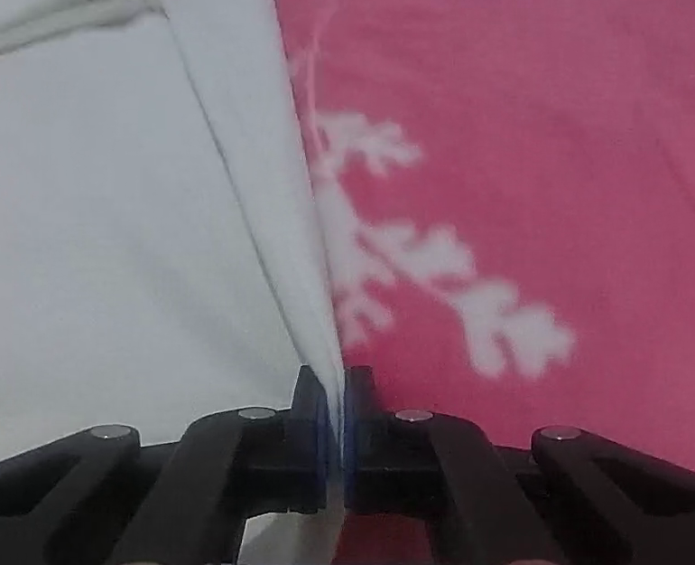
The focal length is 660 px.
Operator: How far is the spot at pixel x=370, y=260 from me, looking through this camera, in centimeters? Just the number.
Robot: 19.8
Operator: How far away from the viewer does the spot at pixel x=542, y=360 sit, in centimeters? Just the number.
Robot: 16.8
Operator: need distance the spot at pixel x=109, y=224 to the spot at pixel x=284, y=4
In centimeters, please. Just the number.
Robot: 17.7
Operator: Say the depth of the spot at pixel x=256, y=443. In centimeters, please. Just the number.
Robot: 9.9
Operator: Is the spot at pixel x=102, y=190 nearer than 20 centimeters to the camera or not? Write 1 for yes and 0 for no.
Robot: 0
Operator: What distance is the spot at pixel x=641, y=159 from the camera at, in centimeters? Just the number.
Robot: 21.2
